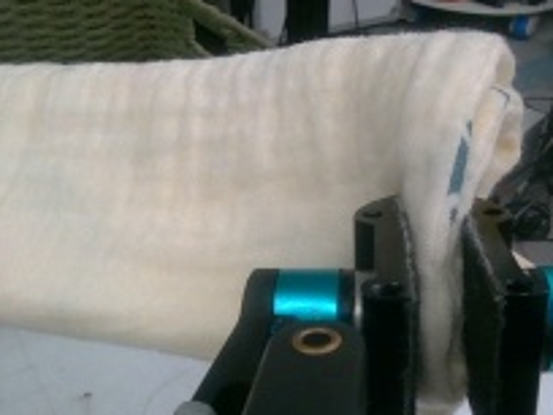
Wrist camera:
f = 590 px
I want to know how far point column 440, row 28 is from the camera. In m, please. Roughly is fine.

approximately 2.79 m

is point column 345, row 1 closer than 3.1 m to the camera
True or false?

true

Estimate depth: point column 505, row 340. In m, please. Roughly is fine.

approximately 0.07 m

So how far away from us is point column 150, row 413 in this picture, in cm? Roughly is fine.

approximately 33 cm

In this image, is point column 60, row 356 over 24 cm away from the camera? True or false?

true

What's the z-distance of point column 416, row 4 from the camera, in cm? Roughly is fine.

approximately 281 cm

